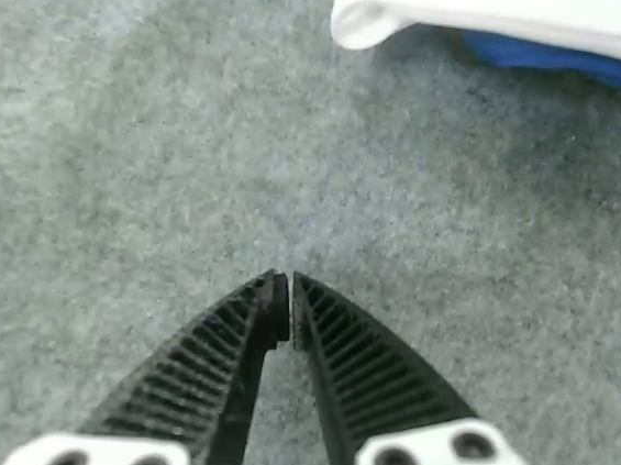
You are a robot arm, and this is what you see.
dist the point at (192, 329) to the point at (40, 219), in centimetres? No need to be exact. Roughly 6 cm.
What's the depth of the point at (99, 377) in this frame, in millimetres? Roughly 131 mm.
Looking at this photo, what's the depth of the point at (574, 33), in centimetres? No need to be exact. Roughly 10 cm.
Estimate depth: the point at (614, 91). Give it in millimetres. Roughly 155 mm.
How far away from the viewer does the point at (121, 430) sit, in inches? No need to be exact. Roughly 3 in.
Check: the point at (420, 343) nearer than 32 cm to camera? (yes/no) Yes.
